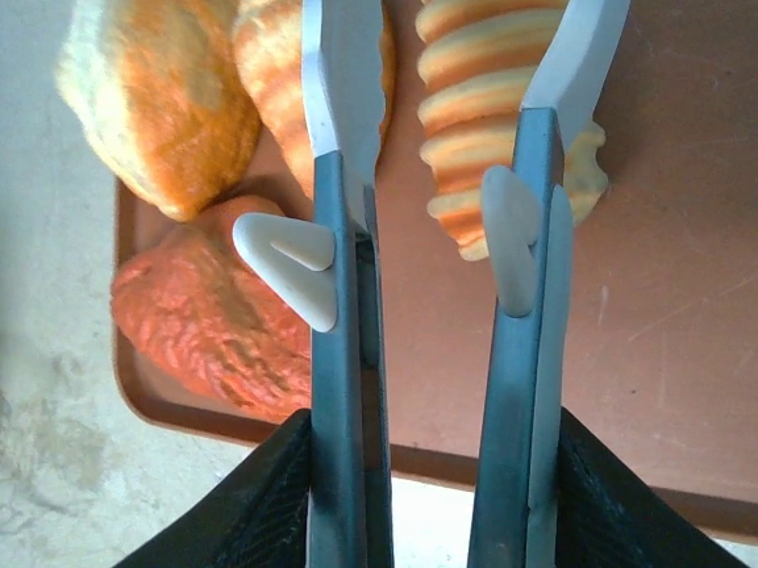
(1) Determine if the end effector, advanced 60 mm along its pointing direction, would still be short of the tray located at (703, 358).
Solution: yep
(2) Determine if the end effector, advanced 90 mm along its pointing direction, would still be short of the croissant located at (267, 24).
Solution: yep
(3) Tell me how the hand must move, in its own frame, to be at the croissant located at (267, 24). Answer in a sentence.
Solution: The TCP reaches the croissant located at (267, 24) after a tool-frame translation of 6.3 cm to the left, 6.1 cm up and 14.9 cm forward.
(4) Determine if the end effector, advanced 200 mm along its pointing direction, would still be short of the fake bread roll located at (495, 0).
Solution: nope
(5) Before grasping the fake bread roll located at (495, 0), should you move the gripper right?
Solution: yep
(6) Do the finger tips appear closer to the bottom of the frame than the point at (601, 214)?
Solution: Yep.
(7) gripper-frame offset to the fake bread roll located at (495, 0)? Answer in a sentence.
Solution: The hand-frame displacement from the fingertips to the fake bread roll located at (495, 0) is 2.2 cm to the right, 7.0 cm up and 12.6 cm forward.
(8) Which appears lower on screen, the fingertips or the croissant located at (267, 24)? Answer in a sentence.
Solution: In the image, the fingertips appear lower than the croissant located at (267, 24).
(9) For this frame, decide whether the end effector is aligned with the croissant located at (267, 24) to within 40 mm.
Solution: nope
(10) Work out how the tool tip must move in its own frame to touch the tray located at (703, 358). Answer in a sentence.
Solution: The TCP reaches the tray located at (703, 358) after a tool-frame translation of 9.9 cm to the right, 4.4 cm down and 7.8 cm forward.
